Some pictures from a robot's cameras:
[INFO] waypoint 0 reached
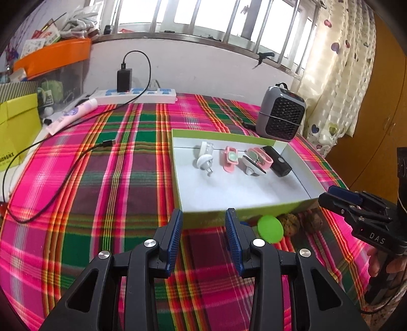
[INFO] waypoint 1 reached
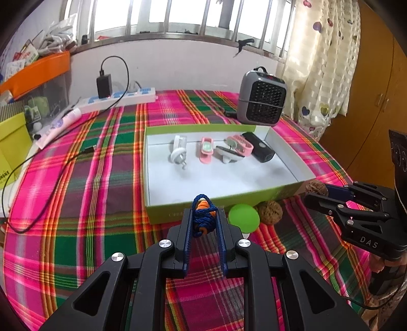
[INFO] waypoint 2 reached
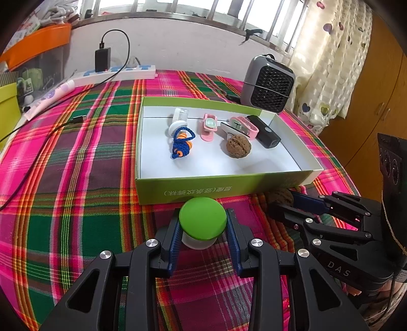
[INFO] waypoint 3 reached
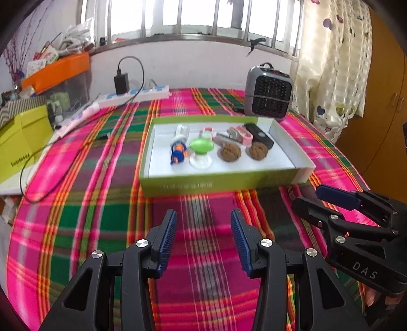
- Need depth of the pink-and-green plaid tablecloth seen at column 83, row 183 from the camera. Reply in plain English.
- Measured from the camera, the pink-and-green plaid tablecloth seen at column 83, row 183 is 185 millimetres away.
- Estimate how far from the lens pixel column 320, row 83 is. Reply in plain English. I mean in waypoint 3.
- The range from the camera to pixel column 320, row 83 is 511 millimetres.
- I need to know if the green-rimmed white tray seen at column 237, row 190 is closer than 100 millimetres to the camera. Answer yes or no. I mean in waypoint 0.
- No
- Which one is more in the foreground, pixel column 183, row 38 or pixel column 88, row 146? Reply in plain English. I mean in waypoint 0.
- In the comparison between pixel column 183, row 38 and pixel column 88, row 146, the closer to the camera is pixel column 88, row 146.
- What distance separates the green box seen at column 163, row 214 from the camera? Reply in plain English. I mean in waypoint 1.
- The camera sees the green box seen at column 163, row 214 at a depth of 144 millimetres.
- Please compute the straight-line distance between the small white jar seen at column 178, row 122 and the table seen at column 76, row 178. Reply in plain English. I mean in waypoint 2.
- The Euclidean distance from the small white jar seen at column 178, row 122 to the table seen at column 76, row 178 measures 133 millimetres.
